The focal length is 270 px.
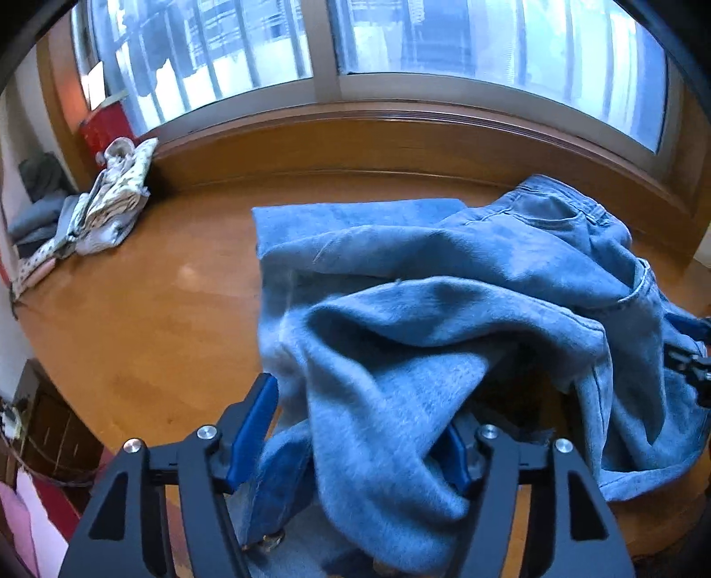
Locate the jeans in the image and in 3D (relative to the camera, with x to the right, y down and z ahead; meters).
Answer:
(445,285), at (0.035, -0.008, 0.098)

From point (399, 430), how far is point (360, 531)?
0.111 feet

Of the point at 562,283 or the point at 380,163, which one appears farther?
the point at 380,163

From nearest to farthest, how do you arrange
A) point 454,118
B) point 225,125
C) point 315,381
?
point 315,381
point 454,118
point 225,125

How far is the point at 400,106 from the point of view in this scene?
0.284 m

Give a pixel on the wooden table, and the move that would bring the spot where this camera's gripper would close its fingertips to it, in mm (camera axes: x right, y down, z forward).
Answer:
[147,320], offset (-200, -21, 88)

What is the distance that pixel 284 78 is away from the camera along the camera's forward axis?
13.32 inches

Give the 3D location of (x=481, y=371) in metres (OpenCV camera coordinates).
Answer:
(0.046, 0.023, 0.086)

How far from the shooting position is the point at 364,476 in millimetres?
68

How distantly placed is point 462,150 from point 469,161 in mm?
16

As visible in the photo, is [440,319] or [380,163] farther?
[380,163]

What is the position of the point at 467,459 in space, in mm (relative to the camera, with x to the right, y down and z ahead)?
(32, 42, 62)

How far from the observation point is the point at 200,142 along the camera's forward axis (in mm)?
333

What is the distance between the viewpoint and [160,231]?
327 mm

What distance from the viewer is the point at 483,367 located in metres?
0.087

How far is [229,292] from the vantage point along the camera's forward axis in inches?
8.82

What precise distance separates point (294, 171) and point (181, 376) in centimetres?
30.0

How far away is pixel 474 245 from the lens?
0.115m

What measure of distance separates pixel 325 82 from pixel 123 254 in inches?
16.11
